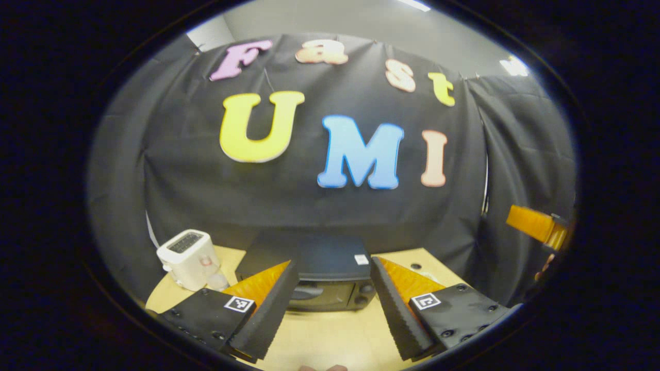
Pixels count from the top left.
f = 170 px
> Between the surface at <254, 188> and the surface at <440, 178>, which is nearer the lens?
The surface at <254, 188>
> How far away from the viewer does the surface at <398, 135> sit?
25.8 inches
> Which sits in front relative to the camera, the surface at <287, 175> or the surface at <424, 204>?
The surface at <287, 175>
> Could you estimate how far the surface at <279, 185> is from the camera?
24.9 inches
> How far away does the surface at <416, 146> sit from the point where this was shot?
27.0 inches
